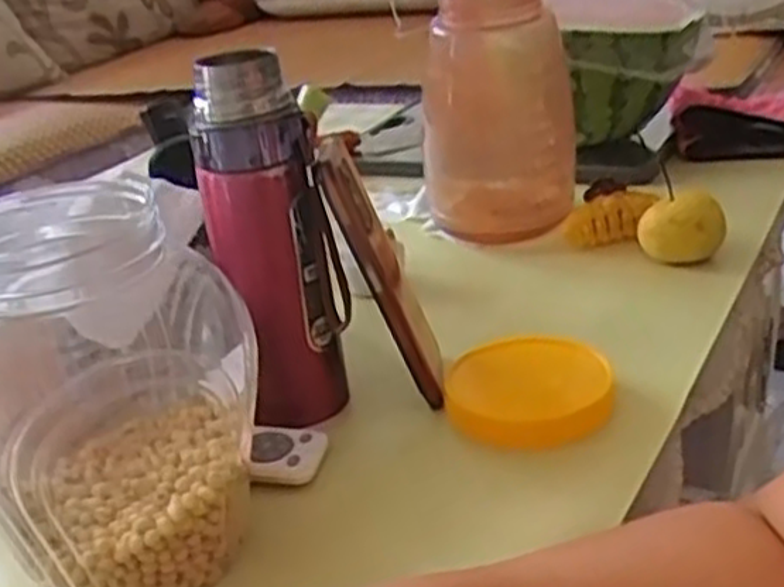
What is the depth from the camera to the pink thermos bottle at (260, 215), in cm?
55.3
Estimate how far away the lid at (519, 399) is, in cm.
55.4
